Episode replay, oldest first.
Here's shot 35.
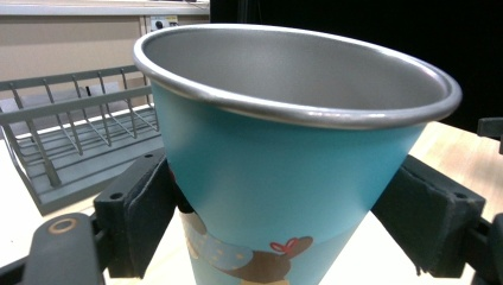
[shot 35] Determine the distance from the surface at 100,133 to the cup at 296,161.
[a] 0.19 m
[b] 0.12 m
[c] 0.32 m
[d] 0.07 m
[c]
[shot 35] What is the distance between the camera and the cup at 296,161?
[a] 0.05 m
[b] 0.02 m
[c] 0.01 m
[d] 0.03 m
[a]
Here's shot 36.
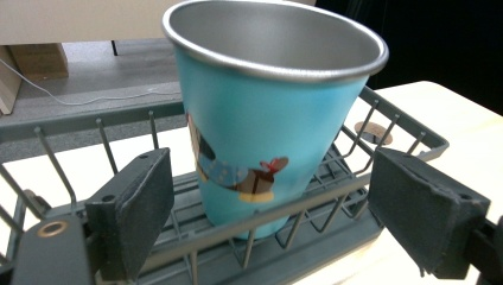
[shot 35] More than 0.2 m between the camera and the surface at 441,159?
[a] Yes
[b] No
[a]
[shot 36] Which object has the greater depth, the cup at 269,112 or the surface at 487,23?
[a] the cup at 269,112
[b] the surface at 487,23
[b]
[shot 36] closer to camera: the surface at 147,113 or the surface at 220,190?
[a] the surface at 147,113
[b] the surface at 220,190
[b]
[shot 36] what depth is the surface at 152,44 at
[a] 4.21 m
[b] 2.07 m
[b]
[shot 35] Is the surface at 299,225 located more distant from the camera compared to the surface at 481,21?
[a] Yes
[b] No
[b]
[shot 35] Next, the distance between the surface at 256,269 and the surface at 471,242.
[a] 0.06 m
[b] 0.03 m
[a]
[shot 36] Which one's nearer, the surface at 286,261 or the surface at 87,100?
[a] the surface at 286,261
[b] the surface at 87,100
[a]
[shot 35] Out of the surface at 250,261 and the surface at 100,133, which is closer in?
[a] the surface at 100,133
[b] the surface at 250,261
[b]
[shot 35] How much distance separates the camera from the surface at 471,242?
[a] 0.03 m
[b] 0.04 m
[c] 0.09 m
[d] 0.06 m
[d]
